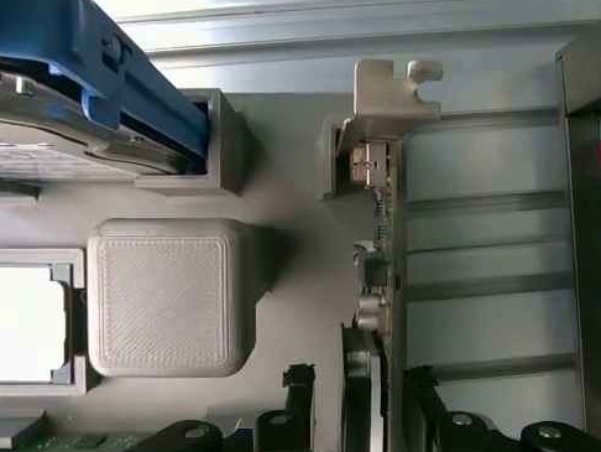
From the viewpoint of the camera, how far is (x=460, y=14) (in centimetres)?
22.9

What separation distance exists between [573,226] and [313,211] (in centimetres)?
11.8

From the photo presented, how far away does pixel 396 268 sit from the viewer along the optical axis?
5.81 inches

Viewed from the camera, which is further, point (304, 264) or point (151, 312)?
point (304, 264)

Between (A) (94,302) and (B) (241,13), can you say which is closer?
(A) (94,302)

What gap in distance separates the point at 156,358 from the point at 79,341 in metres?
0.16

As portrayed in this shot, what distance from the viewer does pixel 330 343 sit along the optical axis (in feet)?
0.75

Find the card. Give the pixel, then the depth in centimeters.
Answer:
[390, 255], 14.9 centimeters

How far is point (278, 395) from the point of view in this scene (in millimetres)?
227

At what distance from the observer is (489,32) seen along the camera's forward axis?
228 mm

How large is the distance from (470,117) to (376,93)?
14.0 cm

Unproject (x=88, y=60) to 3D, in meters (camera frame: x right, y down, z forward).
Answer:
(-0.038, -0.030, 0.091)

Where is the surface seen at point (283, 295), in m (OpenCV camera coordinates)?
(-0.007, 0.032, 0.229)

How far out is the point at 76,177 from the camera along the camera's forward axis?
0.20 meters

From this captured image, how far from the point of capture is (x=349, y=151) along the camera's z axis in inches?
6.51

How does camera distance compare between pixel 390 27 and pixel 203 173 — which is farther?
pixel 390 27

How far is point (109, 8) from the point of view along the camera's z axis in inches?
9.41

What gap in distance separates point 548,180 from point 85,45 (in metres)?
0.21
